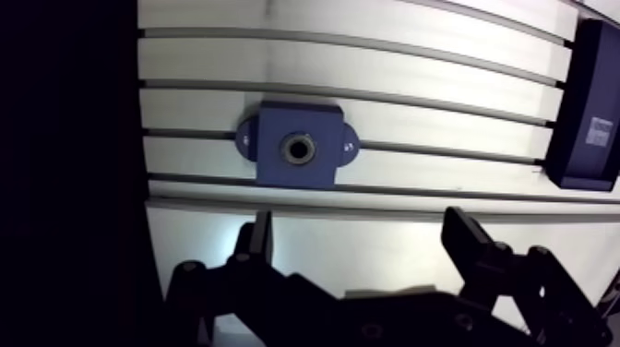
Query: Let me know the depth of the surface at (x=317, y=184). Give it in cm.
Result: 33.7 cm
Query: Looking at this photo, what's the depth of the surface at (x=359, y=161) (cm)?
Result: 35.6 cm
Query: Need depth of the surface at (x=156, y=129) from the camera. Give it in cm.
Result: 34.2 cm
Query: Checking: how far is the surface at (x=397, y=167) from my camera right now (cm)?
Result: 36.0 cm
